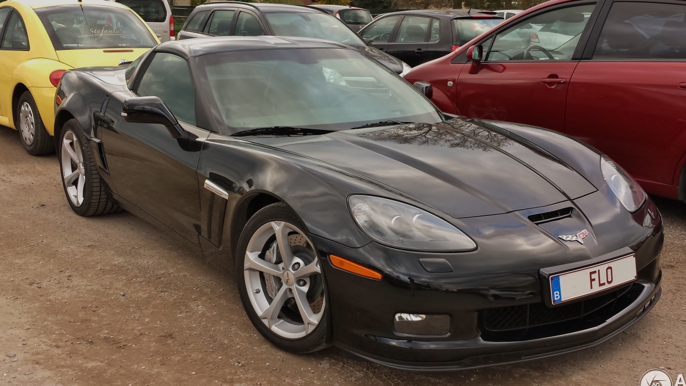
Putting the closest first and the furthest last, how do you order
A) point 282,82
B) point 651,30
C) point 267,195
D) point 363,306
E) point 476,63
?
point 363,306
point 267,195
point 282,82
point 651,30
point 476,63

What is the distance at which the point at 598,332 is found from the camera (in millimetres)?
2714

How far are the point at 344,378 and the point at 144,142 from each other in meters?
1.95

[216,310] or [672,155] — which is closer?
[216,310]

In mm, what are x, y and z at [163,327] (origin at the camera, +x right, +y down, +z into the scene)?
(-869, 651, 3396)

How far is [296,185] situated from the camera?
9.77 feet

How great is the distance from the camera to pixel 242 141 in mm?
3467

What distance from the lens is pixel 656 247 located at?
3050 millimetres

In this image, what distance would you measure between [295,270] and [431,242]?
2.17 ft

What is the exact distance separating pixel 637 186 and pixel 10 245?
380 cm

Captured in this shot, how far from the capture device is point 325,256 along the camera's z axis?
2734 mm

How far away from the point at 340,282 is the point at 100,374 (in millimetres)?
1126

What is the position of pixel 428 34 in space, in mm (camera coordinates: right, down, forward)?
(1375, -2543, 11202)

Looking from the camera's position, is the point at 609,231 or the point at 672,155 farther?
the point at 672,155

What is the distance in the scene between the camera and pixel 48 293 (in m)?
3.80

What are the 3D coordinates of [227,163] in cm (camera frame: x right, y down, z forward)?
(-56, -14, 337)

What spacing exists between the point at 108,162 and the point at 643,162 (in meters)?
3.58

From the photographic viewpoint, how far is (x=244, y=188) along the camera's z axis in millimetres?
3226

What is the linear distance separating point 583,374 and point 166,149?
2412 mm

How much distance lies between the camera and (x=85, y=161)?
4892mm

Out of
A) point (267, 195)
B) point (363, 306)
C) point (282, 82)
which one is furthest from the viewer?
point (282, 82)

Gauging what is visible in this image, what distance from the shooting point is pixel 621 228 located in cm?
292
